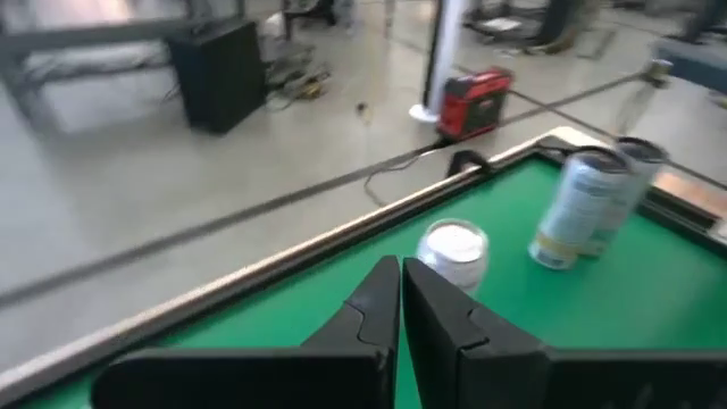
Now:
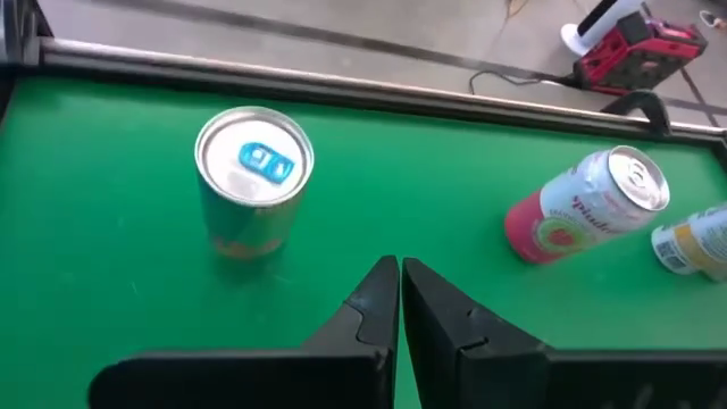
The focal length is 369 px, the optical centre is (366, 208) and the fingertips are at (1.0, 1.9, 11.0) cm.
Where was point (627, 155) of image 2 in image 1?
[444, 225]
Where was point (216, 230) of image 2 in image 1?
out of view
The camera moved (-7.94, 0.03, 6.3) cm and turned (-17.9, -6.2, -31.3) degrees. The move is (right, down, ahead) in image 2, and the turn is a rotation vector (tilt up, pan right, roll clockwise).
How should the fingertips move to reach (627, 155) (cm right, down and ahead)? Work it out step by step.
In image 1: (444, 225)
Lens distortion: small
With the camera's turn undone = (444, 225) rotated by (17.9, 6.2, 31.3) degrees = (497, 164)
Parallax in x = 497 - 627 = -130 px
Pixels from centre = 497 - 366 = 131 px
Depth = (focal length · move right - pixels from centre · move ahead) / parallax = (369 · (-7.94) - 131 · 6.3) / (-130) = (-2929.86 - 825.3) / (-130) = -3755.16 / (-130) = 28.9 cm
Right of the camera ≈ 20.7 cm
Down from the camera ≈ -4.2 cm
Offset = (right, down, depth) - fingertips = (20.7, -4.2, 28.9) - (1.0, 1.9, 11.0) = (19.7, -6.1, 17.9) cm
Between the fingers? no
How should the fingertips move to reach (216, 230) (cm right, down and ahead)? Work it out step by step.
In image 1: out of view, so can't triangulate
Estimated depth ≈ 18.8 cm
Right of the camera = (x - centre x) · depth / focal length = (216 - 366) · 18.8 / 369 = -7.6 cm
Down from the camera = (y - centre y) · depth / focal length = (230 - 208) · 18.8 / 369 = 1.1 cm
Offset = (right, down, depth) - fingertips = (-7.6, 1.1, 18.8) - (1.0, 1.9, 11.0) = (-8.6, -0.8, 7.8) cm
Between the fingers? no
